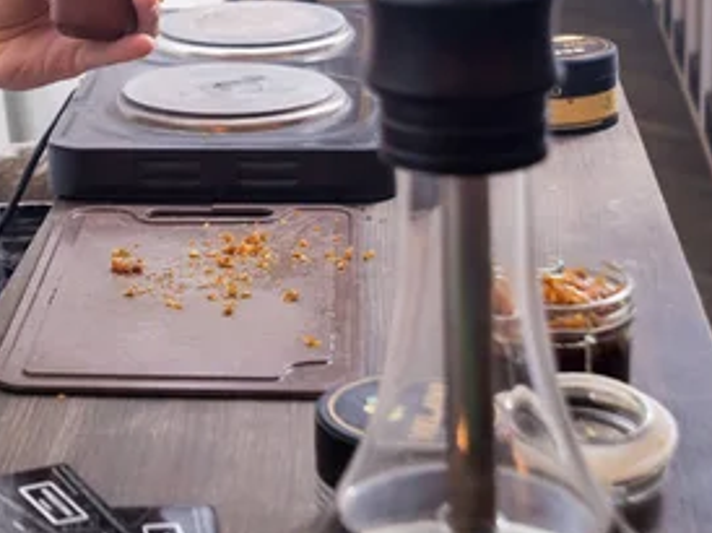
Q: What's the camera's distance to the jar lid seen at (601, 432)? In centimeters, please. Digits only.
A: 139.3
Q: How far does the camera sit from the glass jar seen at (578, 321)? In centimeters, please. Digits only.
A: 147.5
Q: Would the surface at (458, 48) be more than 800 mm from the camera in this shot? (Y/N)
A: Y.
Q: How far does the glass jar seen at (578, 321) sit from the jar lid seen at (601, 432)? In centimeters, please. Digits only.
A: 9.3
